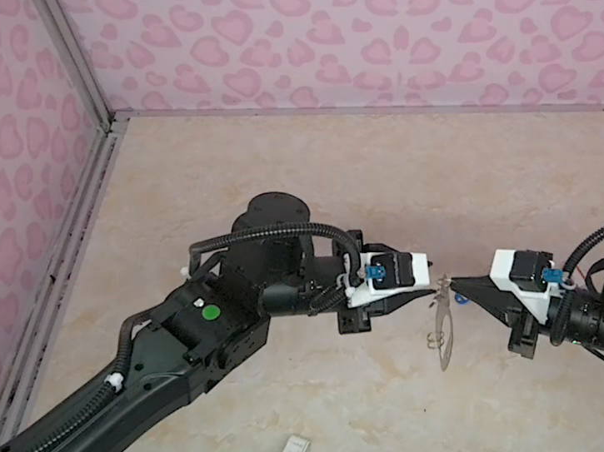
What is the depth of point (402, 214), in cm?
107.1
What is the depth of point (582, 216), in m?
1.07
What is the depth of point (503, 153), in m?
1.16
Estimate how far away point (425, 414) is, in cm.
86.7
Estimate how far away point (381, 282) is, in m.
0.55
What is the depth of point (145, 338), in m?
0.52
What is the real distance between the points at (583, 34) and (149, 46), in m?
0.79
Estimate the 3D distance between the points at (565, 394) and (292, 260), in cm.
52.4
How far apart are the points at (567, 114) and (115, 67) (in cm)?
87.6
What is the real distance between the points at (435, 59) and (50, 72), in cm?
68.6
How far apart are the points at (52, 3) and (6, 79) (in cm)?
15.8
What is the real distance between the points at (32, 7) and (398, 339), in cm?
79.8
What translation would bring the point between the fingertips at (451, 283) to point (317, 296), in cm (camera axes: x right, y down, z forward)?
-14.2, -0.5, -9.2
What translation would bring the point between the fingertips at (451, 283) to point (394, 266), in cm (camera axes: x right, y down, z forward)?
-7.0, -4.3, -15.0
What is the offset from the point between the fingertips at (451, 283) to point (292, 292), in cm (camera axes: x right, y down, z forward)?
-16.5, -1.0, -10.1
